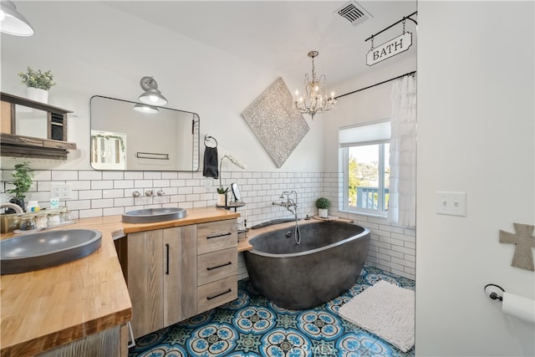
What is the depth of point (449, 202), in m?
1.108
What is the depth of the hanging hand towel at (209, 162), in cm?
239.5
